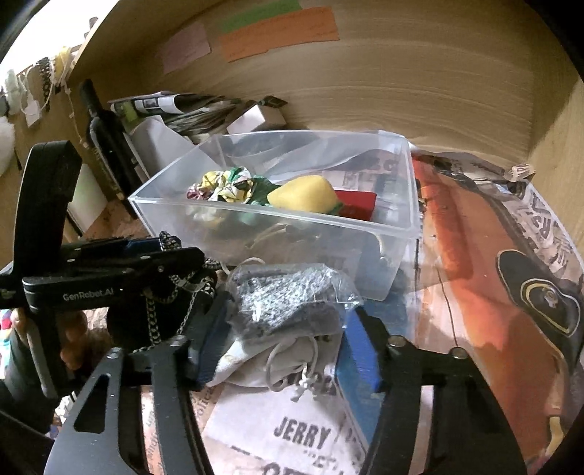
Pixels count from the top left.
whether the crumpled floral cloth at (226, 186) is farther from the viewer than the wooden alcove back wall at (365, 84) No.
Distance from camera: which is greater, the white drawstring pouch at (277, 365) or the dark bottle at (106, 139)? The dark bottle.
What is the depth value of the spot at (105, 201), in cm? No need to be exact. Approx. 33 cm.
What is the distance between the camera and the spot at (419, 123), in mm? Approx. 261 mm.
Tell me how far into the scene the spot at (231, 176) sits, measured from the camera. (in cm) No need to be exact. Approx. 22 cm.
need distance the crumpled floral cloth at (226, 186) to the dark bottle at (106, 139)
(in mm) Approx. 267 mm.
